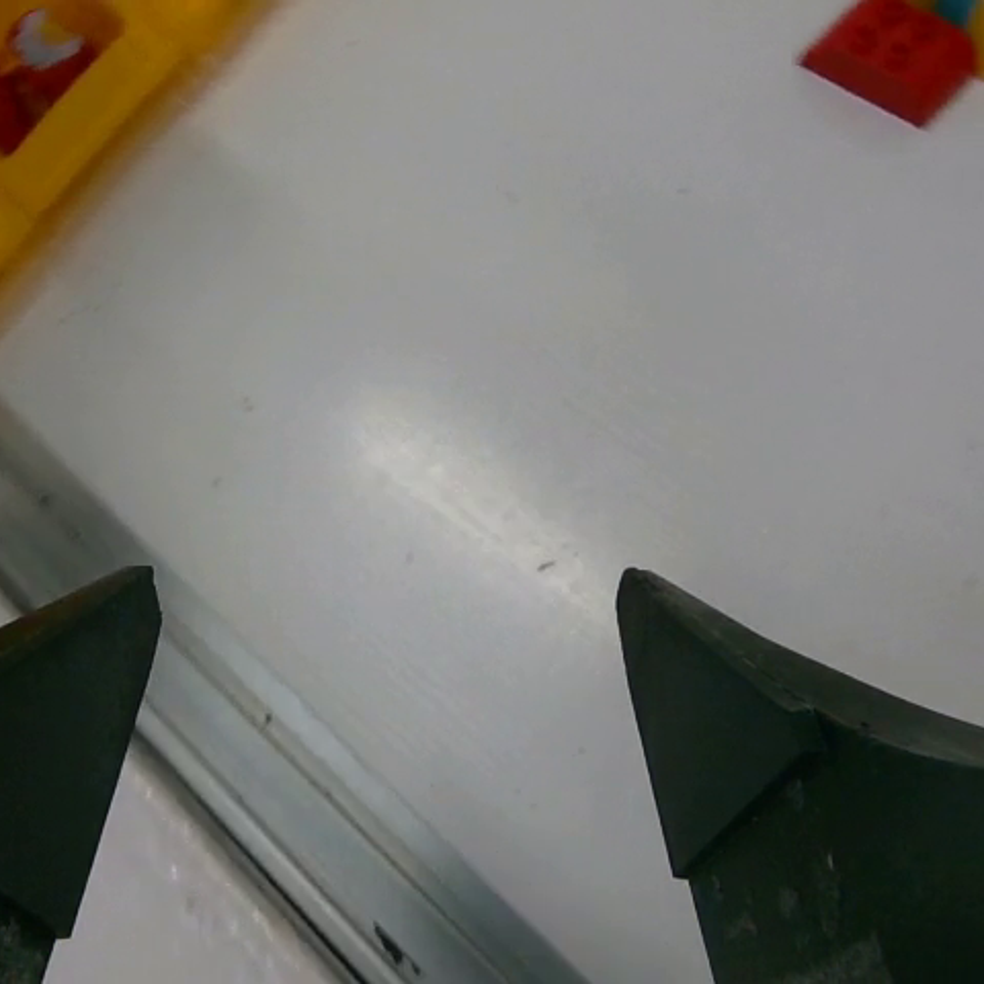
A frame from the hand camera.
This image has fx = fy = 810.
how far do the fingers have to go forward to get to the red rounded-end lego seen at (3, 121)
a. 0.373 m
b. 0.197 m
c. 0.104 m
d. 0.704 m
a.
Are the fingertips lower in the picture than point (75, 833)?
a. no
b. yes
a.
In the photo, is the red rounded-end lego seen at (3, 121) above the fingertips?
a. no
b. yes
b.
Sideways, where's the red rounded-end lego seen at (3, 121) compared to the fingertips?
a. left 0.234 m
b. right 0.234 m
a.
